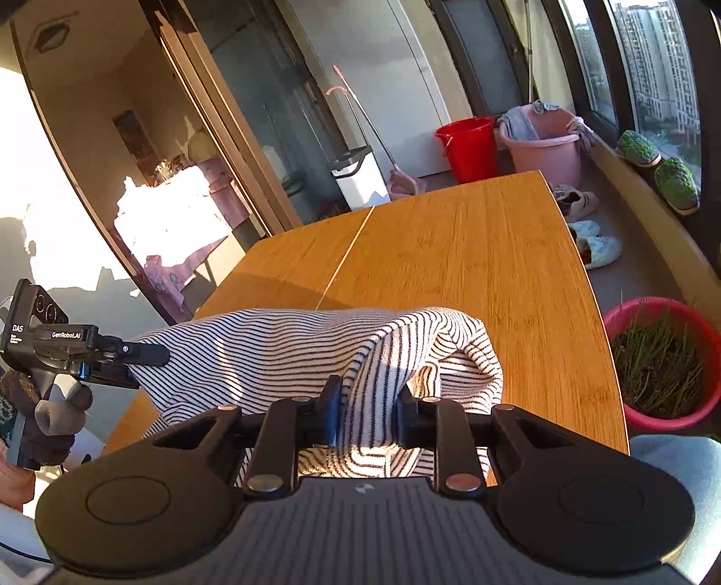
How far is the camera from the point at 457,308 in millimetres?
275

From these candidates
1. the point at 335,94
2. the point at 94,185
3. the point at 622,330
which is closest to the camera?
the point at 622,330

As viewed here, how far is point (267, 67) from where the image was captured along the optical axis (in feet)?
5.496

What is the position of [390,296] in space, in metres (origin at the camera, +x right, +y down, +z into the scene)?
(0.023, -0.009, 0.323)

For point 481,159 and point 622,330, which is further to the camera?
point 481,159

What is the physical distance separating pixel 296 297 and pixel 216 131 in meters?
1.279

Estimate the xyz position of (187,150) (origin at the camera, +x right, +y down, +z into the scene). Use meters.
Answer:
(-2.124, -1.844, 3.260)

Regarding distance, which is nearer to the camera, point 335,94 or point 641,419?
point 641,419

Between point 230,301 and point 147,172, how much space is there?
4.111m

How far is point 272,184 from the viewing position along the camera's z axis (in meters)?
1.469

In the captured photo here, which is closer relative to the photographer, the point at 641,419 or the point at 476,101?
the point at 641,419

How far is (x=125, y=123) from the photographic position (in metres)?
2.876

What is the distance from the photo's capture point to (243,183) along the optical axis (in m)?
1.402

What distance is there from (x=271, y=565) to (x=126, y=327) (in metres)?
0.990

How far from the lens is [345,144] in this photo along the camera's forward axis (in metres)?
2.112

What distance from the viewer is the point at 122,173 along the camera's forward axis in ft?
9.738

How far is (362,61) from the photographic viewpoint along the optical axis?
1.674 m

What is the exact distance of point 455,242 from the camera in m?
0.353

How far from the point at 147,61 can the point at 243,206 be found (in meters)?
2.807

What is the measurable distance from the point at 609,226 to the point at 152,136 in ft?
15.112

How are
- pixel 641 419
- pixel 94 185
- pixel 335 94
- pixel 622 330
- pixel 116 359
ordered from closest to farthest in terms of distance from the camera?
1. pixel 116 359
2. pixel 641 419
3. pixel 622 330
4. pixel 335 94
5. pixel 94 185

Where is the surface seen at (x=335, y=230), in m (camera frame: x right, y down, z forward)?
(-0.049, -0.120, 0.526)

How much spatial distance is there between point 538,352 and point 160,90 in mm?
4348
